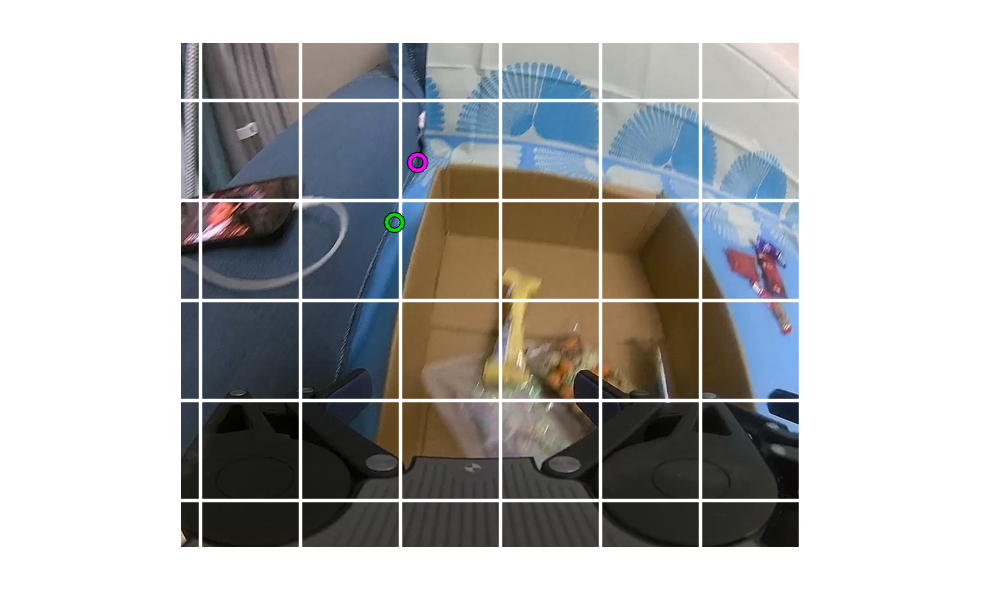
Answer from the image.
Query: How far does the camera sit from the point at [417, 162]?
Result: Somewhere near 19.4 inches.
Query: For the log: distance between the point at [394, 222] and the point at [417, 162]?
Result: 6.0 inches or so.
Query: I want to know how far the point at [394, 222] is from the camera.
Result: That's 16.2 inches.
